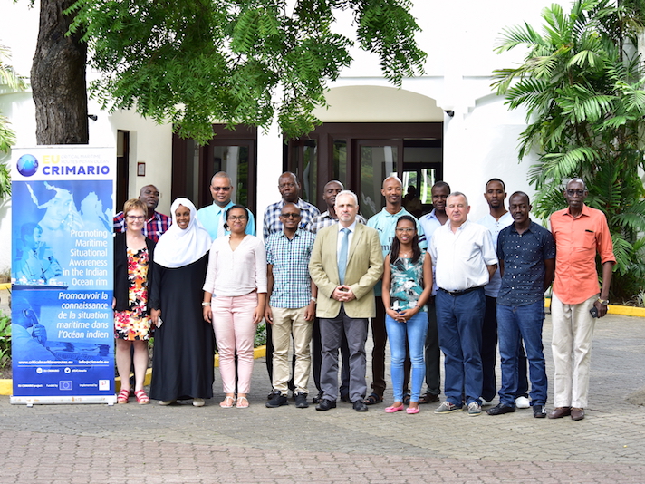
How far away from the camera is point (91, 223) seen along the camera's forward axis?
8.21 m

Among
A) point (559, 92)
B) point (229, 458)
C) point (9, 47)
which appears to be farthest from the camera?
point (9, 47)

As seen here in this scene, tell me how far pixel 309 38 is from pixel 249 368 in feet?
9.94

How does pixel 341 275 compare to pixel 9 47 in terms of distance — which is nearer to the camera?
pixel 341 275

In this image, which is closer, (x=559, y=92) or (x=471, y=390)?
(x=471, y=390)

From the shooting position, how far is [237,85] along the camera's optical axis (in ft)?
25.8

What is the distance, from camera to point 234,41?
7522 millimetres

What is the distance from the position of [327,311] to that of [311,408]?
0.91 metres

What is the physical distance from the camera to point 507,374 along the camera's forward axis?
7.90 meters

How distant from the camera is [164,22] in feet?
29.0

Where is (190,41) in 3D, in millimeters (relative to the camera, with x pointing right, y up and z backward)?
(-1338, 2037, -9083)

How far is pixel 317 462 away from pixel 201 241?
8.93 ft

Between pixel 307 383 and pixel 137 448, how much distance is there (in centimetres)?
222

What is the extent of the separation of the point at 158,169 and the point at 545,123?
904 centimetres

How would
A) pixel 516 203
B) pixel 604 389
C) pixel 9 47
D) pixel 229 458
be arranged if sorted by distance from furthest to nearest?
pixel 9 47 > pixel 604 389 > pixel 516 203 > pixel 229 458

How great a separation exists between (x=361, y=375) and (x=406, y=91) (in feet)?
34.0

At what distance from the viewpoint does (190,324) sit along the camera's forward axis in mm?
8178

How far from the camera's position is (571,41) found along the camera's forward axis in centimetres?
1431

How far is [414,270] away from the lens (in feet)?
25.8

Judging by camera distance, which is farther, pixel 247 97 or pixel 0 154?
pixel 0 154

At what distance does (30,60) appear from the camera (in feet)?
58.6

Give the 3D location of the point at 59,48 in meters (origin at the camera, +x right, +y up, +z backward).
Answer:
(-2.78, 2.04, -9.42)

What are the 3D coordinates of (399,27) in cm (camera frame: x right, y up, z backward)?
(70, 196, -821)
